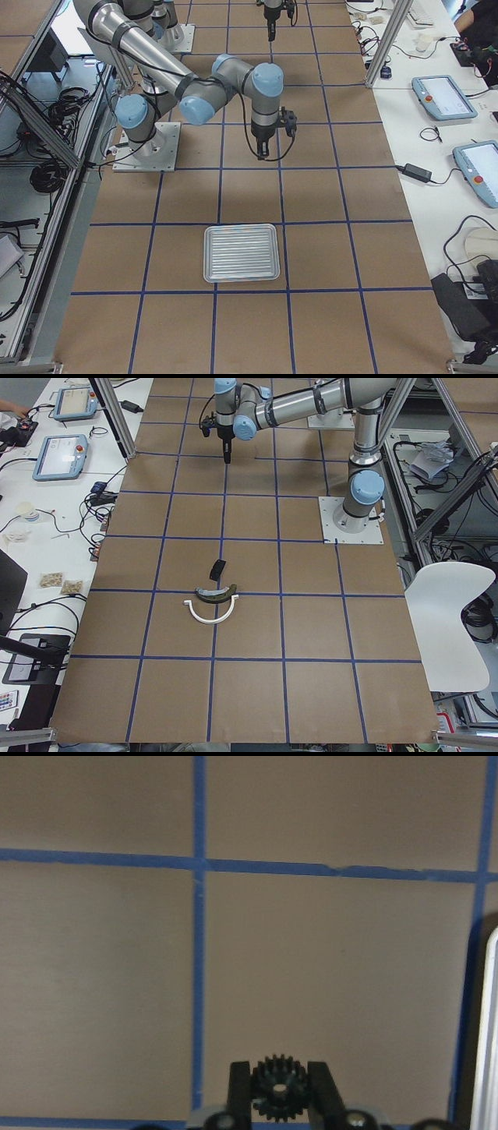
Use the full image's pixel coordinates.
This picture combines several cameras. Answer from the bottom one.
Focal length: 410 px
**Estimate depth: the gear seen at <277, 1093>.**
It's about 5.4 in away.

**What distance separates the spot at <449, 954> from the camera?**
14.1 in from the camera.

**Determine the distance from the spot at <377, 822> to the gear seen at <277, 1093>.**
About 10.5 in, straight-line.

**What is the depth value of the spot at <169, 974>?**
Estimated at 13.9 in.

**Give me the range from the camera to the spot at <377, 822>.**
I'd estimate 13.2 in.

